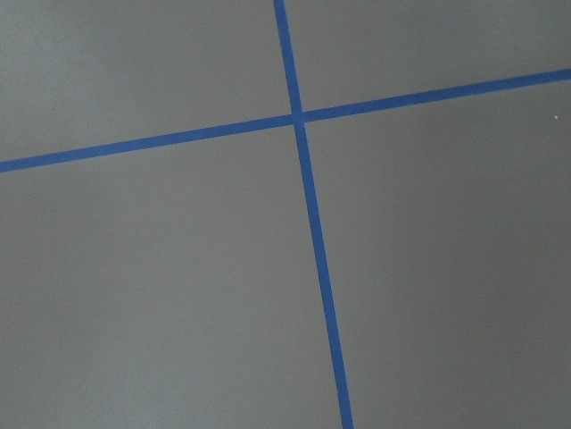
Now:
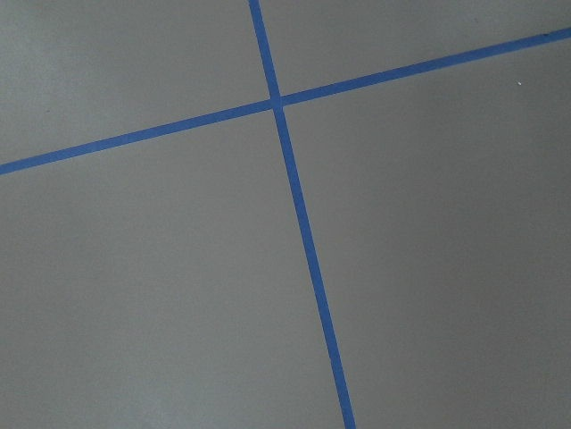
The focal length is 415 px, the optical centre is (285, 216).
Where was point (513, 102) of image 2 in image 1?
[546, 136]
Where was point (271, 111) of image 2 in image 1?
[292, 126]
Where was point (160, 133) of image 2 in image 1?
[171, 142]
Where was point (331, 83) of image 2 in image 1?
[357, 102]
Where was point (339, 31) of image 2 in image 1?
[369, 47]
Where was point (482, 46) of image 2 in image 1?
[518, 74]
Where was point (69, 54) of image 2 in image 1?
[79, 49]
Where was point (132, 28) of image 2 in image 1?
[149, 27]
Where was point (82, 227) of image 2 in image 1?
[82, 235]
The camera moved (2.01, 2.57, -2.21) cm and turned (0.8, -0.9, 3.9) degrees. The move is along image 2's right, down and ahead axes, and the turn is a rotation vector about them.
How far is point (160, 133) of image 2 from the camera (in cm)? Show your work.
In image 1: (171, 142)
Lens distortion: small
With the camera's turn undone = (171, 142) rotated by (-0.8, 0.9, -3.9) degrees = (174, 156)
Shift in y = 156 - 133 = 23 px
Pixels from centre = 156 - 216 = -60 px
Depth = (focal length × move down - pixels from centre × move ahead) / shift = (415 × 2.57 - (-60) × (-2.21)) / 23 = (1066.55 - 132.6) / 23 = 933.95 / 23 = 40.6 cm
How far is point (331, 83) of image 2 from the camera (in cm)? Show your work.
In image 1: (357, 102)
Lens distortion: small
With the camera's turn undone = (357, 102) rotated by (-0.8, 0.9, -3.9) degrees = (356, 103)
Shift in x = 356 - 331 = 25 px
Pixels from centre = 356 - 285 = 71 px
Depth = (focal length × move right - pixels from centre × move ahead) / shift = (415 × 2.01 - 71 × (-2.21)) / 25 = (834.15 - (-156.91)) / 25 = 991.06 / 25 = 39.6 cm
